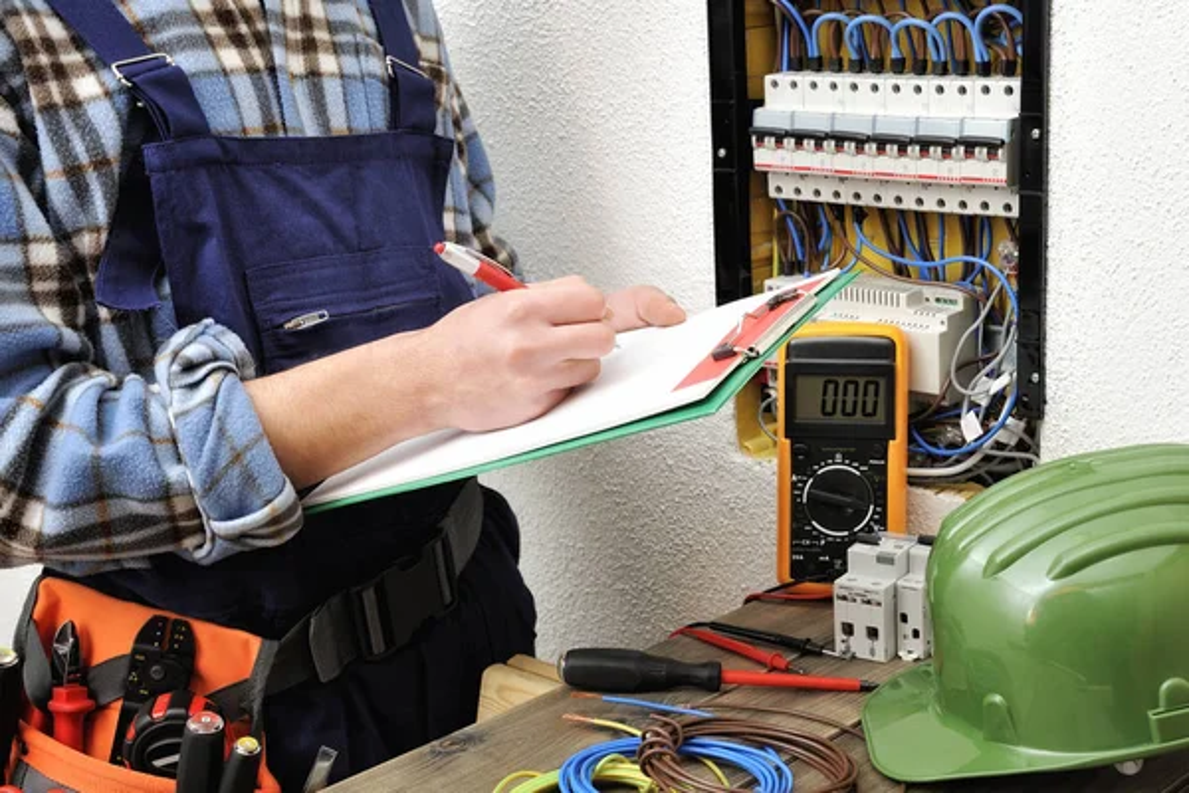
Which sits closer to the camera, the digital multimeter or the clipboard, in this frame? The clipboard
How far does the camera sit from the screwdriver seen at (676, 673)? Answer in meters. 1.41 meters
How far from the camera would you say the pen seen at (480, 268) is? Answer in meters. 1.39 meters
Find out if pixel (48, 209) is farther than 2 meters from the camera No
